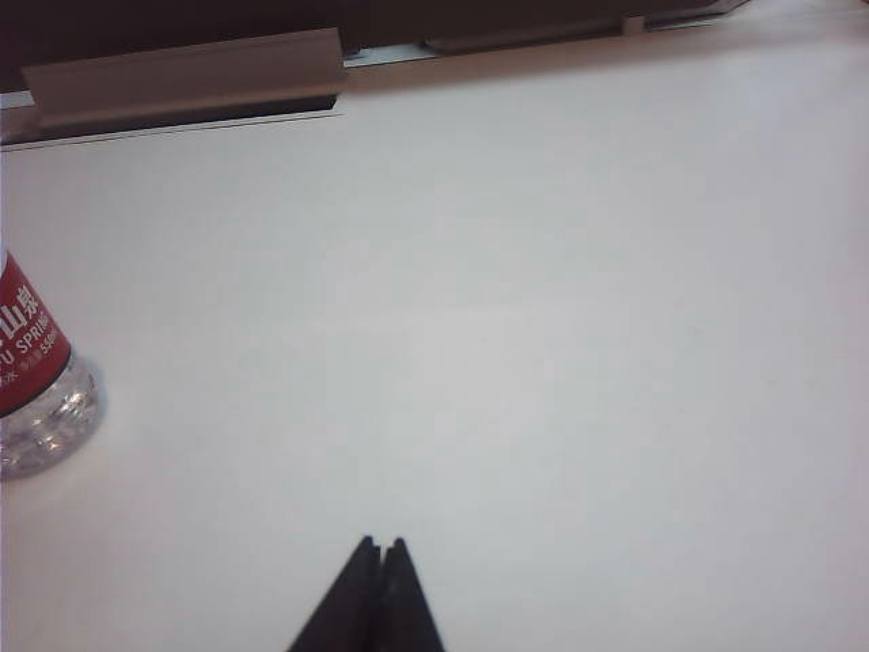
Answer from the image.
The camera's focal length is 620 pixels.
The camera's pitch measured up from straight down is 52°.
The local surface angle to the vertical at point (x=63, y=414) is 4°.
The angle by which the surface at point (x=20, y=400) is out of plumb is 5°.
